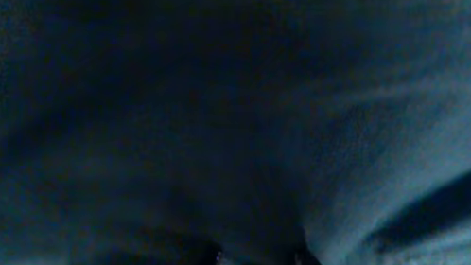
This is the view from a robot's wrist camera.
Prompt: How far is the black fabric at [259, 119] beyond where the jaws currently end, along the gripper axis?
Response: 8 mm

Prompt: How far should the hand move laterally to line up with the black fabric at [259, 119]?
Response: Right: 3 mm

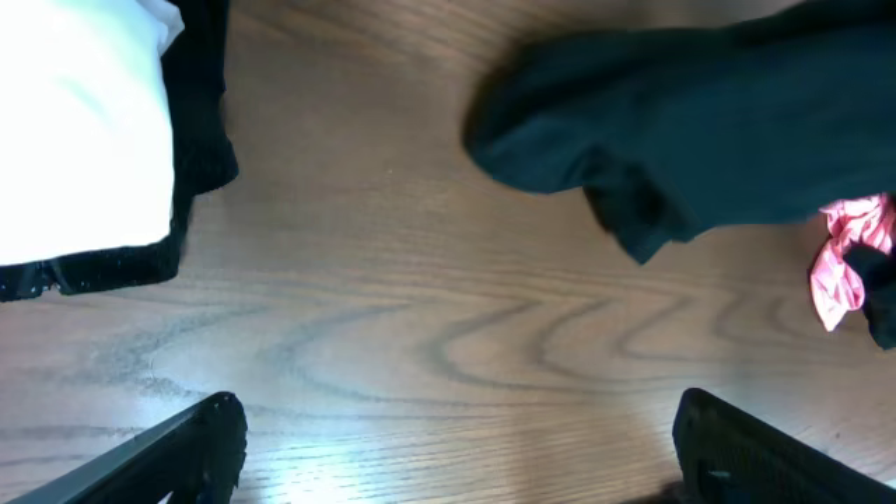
Prompt: How far is the black garment at [91, 272] beyond where the jaws currently end, along the gripper axis?
Response: 148 mm

Prompt: How far should the hand move laterally to line up with the black garment at [91, 272]?
Response: Left: 199 mm

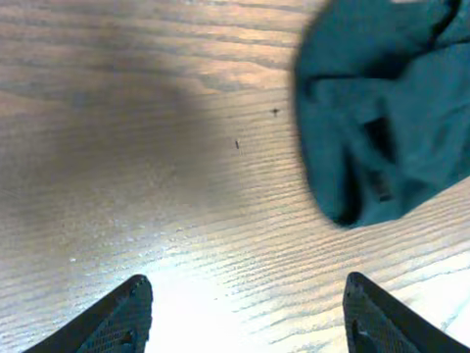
Prompt: How far is the dark cloth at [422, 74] beyond where the jaws currently end, along the gripper axis?
Response: 209 mm

Prompt: How far should the hand move laterally to line up with the dark cloth?
Response: Right: 154 mm

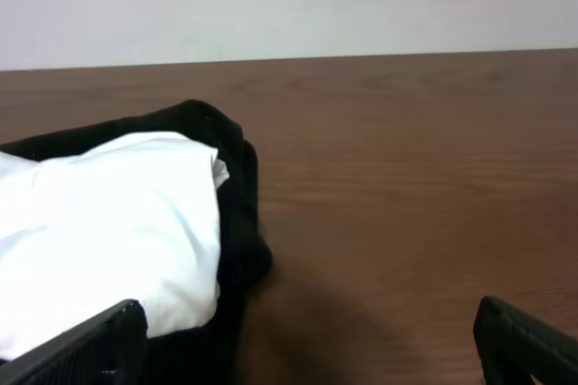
Prompt: How far is the white garment at [89, 228] beyond where the jaws currently end, along the gripper axis?
Response: 77 mm

Prompt: How far should the hand move laterally to line up with the black garment at [191, 358]?
Response: Left: 62 mm

